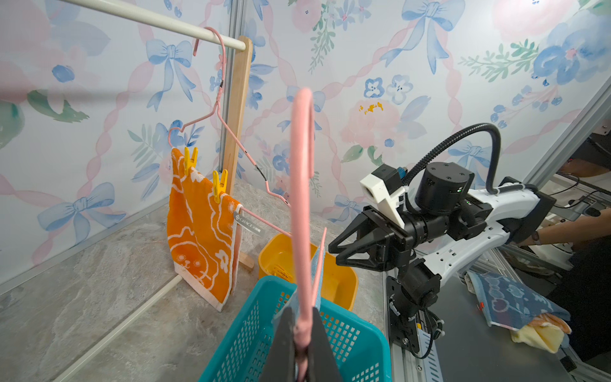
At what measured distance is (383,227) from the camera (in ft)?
1.052

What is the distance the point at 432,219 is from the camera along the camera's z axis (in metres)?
0.341

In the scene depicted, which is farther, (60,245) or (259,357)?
(60,245)

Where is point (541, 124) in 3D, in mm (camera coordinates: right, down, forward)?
(665, -183, 591)

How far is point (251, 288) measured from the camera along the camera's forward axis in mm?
519

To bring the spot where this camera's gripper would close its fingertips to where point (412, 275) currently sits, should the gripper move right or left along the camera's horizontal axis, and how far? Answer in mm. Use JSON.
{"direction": "right", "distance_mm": 263}

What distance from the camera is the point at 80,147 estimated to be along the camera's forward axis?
43.8cm

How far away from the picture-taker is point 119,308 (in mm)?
405

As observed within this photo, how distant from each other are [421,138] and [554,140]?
33.6cm

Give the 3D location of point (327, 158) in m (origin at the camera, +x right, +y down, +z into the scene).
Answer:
(0.099, -0.127, 0.804)

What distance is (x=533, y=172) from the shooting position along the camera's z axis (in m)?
0.632

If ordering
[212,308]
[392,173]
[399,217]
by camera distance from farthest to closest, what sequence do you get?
[212,308] > [399,217] > [392,173]

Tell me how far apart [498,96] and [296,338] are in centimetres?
81.4

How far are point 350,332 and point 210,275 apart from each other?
30.9cm

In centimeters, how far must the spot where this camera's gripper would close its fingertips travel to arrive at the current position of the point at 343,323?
37.9

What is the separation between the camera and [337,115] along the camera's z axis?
2.406ft

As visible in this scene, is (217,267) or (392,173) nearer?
(392,173)

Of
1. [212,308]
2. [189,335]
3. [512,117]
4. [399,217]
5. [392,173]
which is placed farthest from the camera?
[512,117]

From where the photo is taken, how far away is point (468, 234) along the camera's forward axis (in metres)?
0.359

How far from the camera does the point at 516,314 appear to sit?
1.987 feet

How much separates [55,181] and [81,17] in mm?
287

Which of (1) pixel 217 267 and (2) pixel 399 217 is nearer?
(2) pixel 399 217

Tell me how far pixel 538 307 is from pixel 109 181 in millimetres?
1202

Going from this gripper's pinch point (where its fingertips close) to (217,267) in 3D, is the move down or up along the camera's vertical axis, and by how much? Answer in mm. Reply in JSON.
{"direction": "down", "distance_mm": 93}

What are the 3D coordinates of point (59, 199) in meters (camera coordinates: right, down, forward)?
(-0.495, 0.009, 0.435)

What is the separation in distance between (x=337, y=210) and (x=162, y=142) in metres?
0.641

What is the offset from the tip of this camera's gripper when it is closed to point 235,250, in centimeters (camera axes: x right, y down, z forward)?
(-12.7, 5.0, 31.4)
